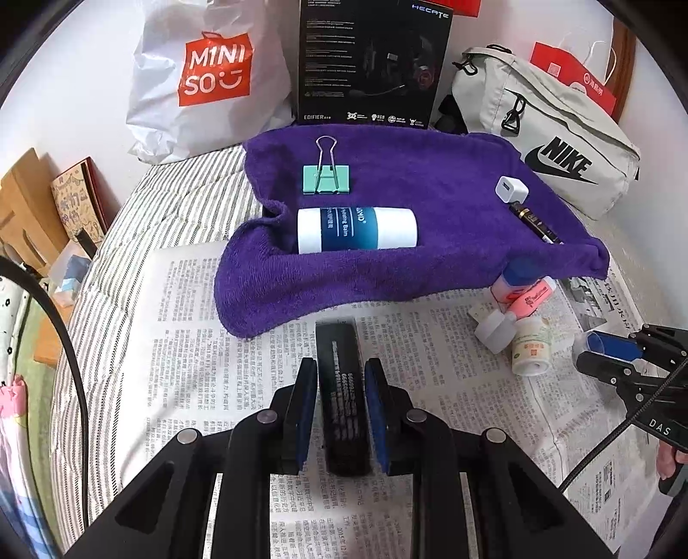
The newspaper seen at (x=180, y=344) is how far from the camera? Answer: 14.3 cm
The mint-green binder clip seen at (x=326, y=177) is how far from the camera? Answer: 22.0 cm
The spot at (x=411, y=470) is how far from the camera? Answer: 6.7 cm
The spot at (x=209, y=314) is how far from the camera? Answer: 15.7 cm
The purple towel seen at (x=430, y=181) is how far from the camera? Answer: 25.3 cm
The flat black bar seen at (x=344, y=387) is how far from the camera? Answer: 11.6 cm
